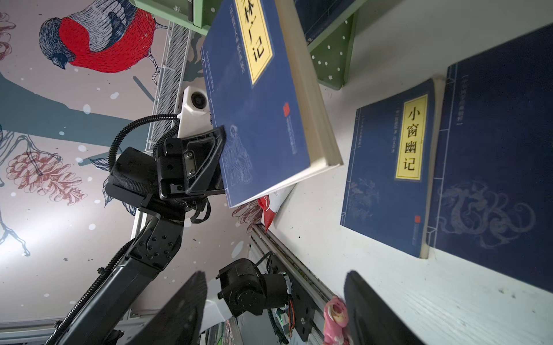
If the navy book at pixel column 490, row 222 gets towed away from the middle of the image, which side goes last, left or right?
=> left
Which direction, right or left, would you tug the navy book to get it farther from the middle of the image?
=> right
